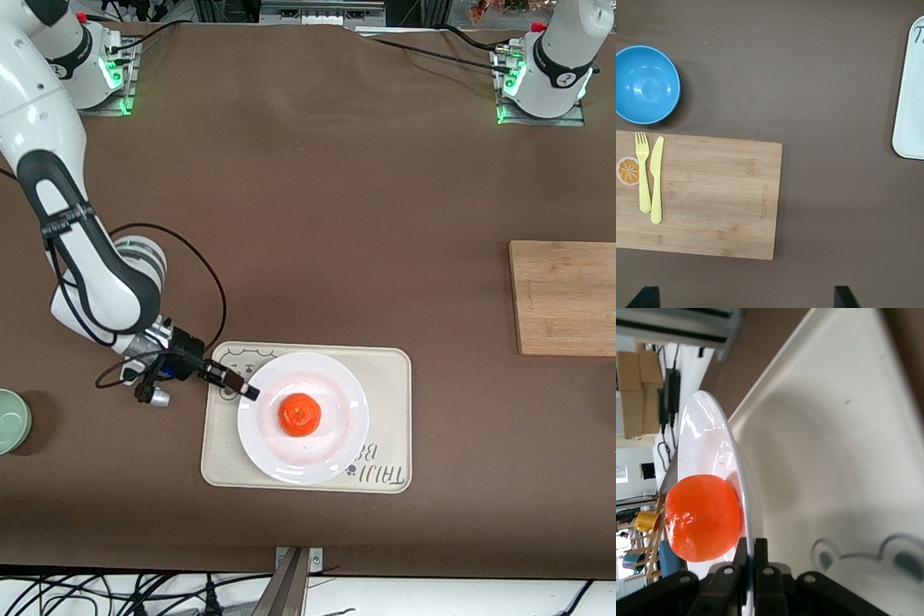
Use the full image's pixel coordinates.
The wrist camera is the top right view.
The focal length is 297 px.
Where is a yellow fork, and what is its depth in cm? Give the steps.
Pixel: (642, 172)
Endpoints: (641, 132), (646, 213)
Size in pixels = √((646 - 641)² + (213 - 132)²) = 81 px
Physical size ≈ 15.8 cm
Distance from the camera = focal length × physical size / size in pixels = 297 × 15.8 / 81 = 57.9 cm
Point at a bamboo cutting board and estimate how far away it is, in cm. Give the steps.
Pixel: (700, 195)
Endpoints: (688, 253), (698, 136)
Size in pixels = √((698 - 688)² + (253 - 136)²) = 117 px
Physical size ≈ 23.5 cm
Distance from the camera = focal length × physical size / size in pixels = 297 × 23.5 / 117 = 59.7 cm
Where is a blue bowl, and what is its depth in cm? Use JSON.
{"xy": [642, 84], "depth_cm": 55.4}
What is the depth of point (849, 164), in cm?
58.8
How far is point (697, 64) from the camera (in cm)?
56.2
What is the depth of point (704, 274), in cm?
61.8
